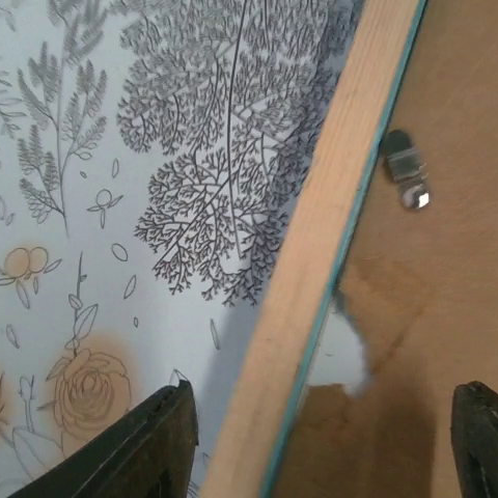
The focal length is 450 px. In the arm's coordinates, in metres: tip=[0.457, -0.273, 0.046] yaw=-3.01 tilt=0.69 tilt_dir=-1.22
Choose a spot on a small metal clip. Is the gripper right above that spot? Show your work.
Small metal clip: at (405, 163)
Spot straight below the gripper: (337, 400)
Error right in the image ~ 0.020 m
Error up in the image ~ 0.061 m
Image right, in the arm's axes = (cos(yaw), sin(yaw)) = (cos(-3.01), sin(-3.01)) = (-0.991, -0.131)
Image up, in the arm's axes = (-sin(yaw), cos(yaw)) = (0.131, -0.991)
Move = error right * image right + error up * image up = 0.020 * (-0.991, -0.131) + 0.061 * (0.131, -0.991) = (-0.012, -0.063) m
New position = tip + move = (0.457, -0.273) + (-0.012, -0.063) = (0.445, -0.336) m
Length of the move = sqrt((-0.012)**2 + (-0.063)**2) = 0.064 m
Lined up (within 0.02 m)? 0.064 >= 0.02, so no
